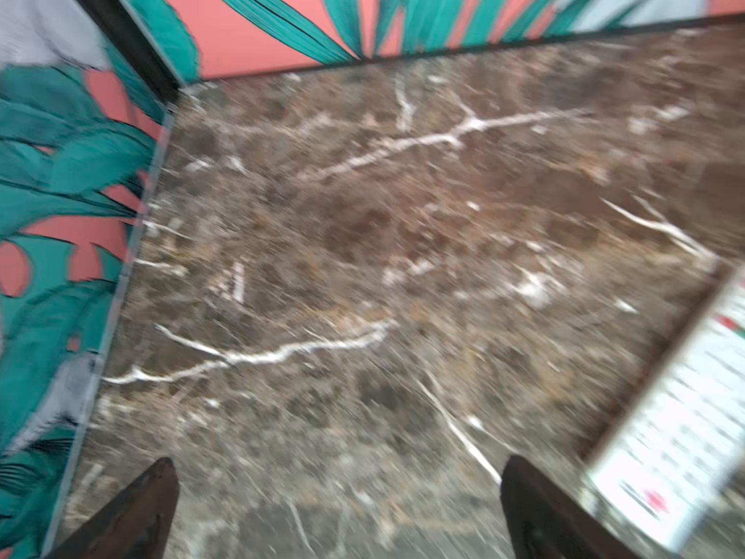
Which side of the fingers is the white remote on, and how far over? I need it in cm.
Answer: About 25.1 cm to the right, I think.
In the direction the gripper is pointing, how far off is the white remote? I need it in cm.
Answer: Roughly 10.0 cm ahead of the tips.
